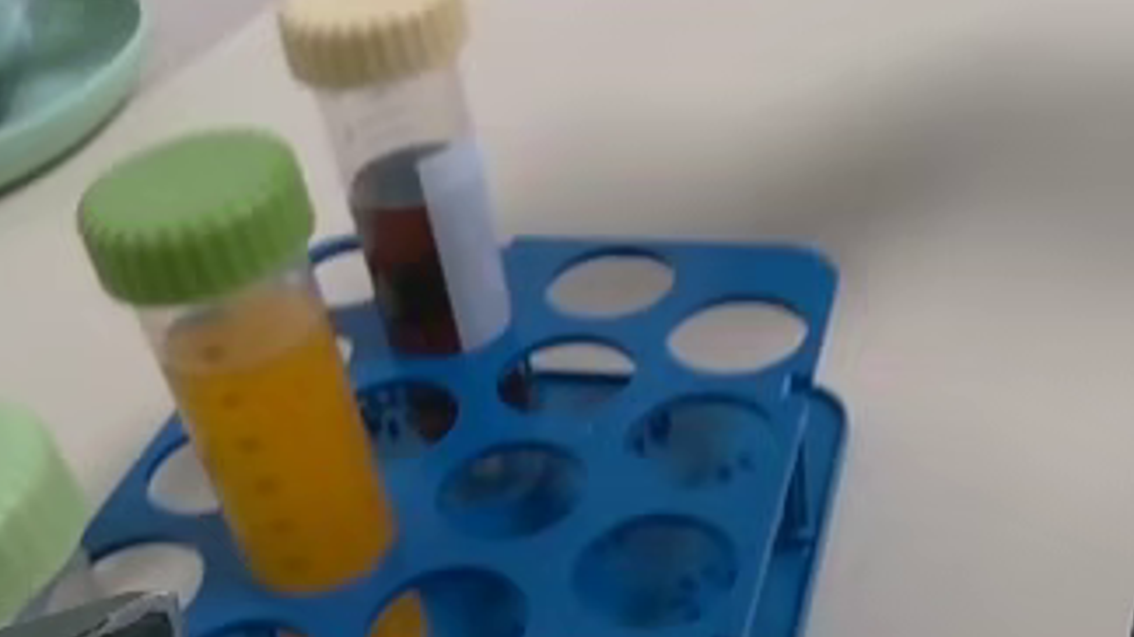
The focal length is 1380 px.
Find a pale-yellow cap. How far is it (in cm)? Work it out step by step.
Pixel: (372, 22)
Edges: (285, 39), (464, 3)
Span in pixels = sqrt((464 - 285)^2 + (39 - 3)^2) = 183 px
Real span: about 3.3 cm
Depth = focal length * real span / span in pixels = 1380 * 3.3 / 183 = 24.9 cm
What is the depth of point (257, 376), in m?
0.21
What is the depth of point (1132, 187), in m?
0.36
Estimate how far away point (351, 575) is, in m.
0.24
